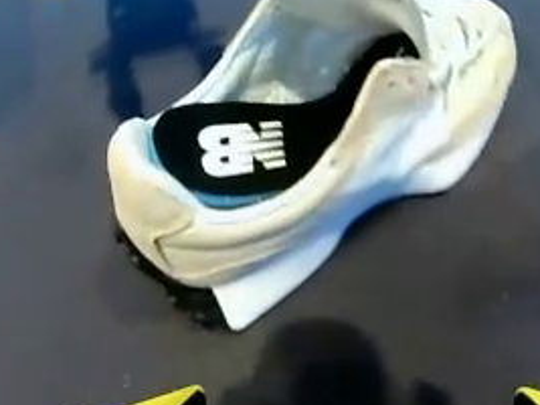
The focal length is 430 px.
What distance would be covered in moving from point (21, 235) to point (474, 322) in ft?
1.05

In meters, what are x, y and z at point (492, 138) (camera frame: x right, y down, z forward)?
(0.154, -0.047, 0.270)

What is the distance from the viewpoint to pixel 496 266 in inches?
9.01

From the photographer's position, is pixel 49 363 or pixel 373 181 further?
pixel 49 363

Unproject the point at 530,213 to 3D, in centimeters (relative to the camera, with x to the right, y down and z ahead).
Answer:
(16.7, 0.5, 24.0)

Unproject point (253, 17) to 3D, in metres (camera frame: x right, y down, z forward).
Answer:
(-0.011, -0.089, 0.194)

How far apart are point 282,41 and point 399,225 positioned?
128 mm

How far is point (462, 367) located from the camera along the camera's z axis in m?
0.21

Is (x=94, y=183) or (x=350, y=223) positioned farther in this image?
(x=94, y=183)

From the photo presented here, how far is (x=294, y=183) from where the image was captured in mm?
194

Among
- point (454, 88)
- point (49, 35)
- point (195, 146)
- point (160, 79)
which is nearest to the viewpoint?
point (195, 146)

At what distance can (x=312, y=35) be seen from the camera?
0.707ft

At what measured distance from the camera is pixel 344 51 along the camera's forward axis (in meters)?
0.23

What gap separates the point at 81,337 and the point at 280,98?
0.626 feet

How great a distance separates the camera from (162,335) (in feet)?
0.79

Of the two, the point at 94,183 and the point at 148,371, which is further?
the point at 94,183

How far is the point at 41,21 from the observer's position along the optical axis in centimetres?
42.7

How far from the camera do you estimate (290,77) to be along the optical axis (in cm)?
23.5

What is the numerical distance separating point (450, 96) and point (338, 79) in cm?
6.8

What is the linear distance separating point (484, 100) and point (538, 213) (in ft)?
0.28

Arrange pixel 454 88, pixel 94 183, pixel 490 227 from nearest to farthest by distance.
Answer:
pixel 454 88, pixel 490 227, pixel 94 183

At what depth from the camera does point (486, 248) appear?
0.771 feet

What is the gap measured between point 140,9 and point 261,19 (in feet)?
0.86
